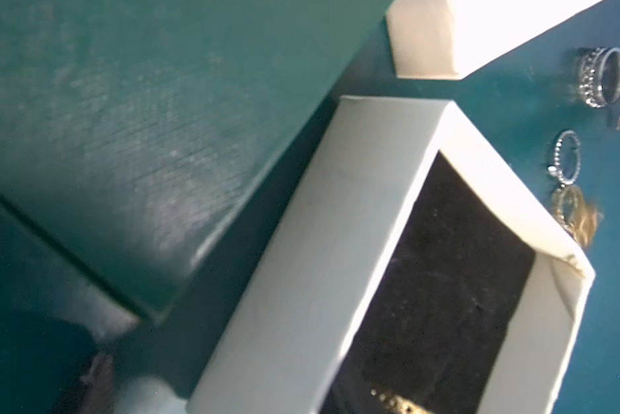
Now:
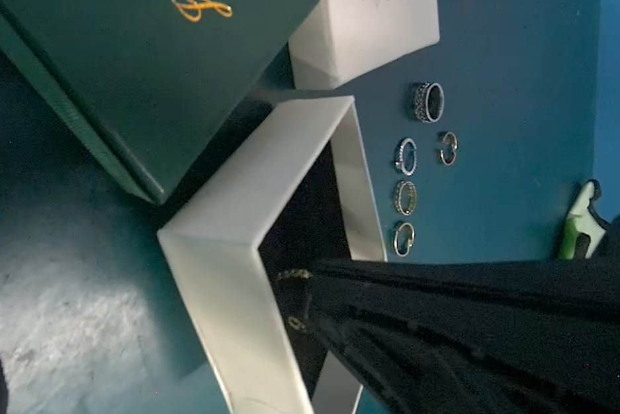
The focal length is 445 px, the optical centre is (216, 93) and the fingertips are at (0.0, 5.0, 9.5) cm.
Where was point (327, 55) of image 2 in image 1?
[449, 26]
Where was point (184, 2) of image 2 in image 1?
out of view
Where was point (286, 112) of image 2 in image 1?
[362, 121]
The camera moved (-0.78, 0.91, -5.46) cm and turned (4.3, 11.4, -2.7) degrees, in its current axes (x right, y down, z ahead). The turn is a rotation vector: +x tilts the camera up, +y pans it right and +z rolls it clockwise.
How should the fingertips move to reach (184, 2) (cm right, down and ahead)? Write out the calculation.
Match in image 1: out of view, so can't triangulate
Depth ≈ 11.4 cm
Right of the camera = (x − centre x) × depth / focal length = (184 − 216) × 11.4 / 445 = -0.8 cm
Down from the camera = (y − centre y) × depth / focal length = (2 − 93) × 11.4 / 445 = -2.3 cm
Offset = (right, down, depth) − fingertips = (-0.8, -2.3, 11.4) − (0.0, 5.0, 9.5) = (-0.8, -7.3, 1.9) cm
Between the fingers? no
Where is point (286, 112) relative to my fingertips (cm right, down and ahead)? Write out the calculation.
Match in image 1: (362, 121)
Lens distortion: small
Without the rotation = (362, 121) rotated by (-4.3, -11.4, 2.7) degrees = (267, 157)
Disparity in y = 157 − 112 = 45 px
Pixels from centre = 157 − 93 = 64 px
Depth = (focal length × move down − pixels from centre × move ahead) / disparity = (445 × 0.91 − 64 × (-5.46)) / 45 = (404.95 − (-349.44)) / 45 = 754.39 / 45 = 16.8 cm
Right of the camera = (x − centre x) × depth / focal length = (286 − 216) × 16.8 / 445 = 2.6 cm
Down from the camera = (y − centre y) × depth / focal length = (112 − 93) × 16.8 / 445 = 0.7 cm
Offset = (right, down, depth) − fingertips = (2.6, 0.7, 16.8) − (0.0, 5.0, 9.5) = (2.6, -4.3, 7.3) cm
Between the fingers? no
